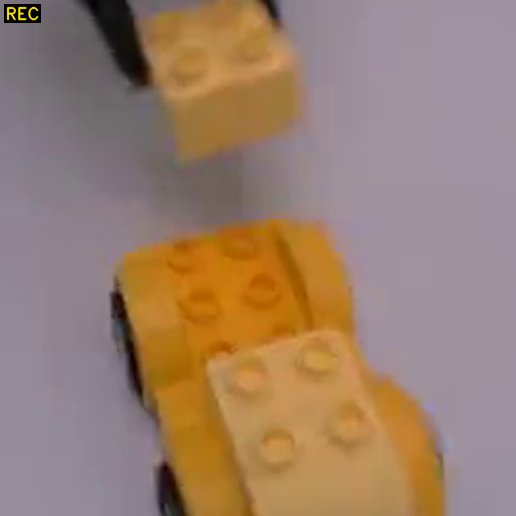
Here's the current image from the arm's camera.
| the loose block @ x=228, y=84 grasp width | 1.3 inches |
